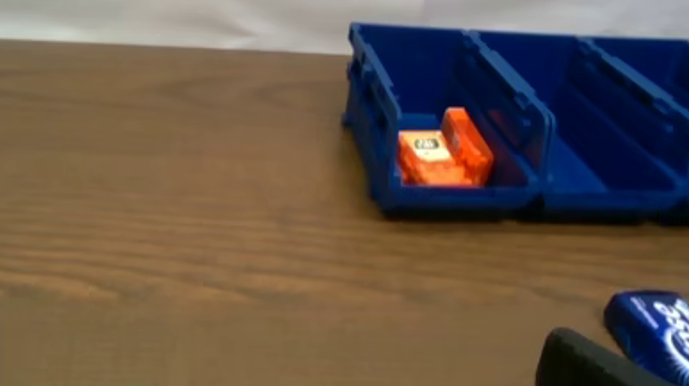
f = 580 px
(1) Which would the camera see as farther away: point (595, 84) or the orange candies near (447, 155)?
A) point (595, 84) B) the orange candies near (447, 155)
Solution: A
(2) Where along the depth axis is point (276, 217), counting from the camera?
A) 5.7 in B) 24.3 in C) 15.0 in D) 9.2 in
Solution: C
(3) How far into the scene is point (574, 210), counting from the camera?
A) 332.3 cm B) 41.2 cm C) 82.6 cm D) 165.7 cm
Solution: B
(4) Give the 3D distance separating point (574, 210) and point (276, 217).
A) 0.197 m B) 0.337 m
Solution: A
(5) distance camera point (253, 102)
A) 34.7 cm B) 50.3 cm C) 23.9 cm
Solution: B
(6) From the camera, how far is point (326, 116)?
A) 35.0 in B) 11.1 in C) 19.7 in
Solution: C
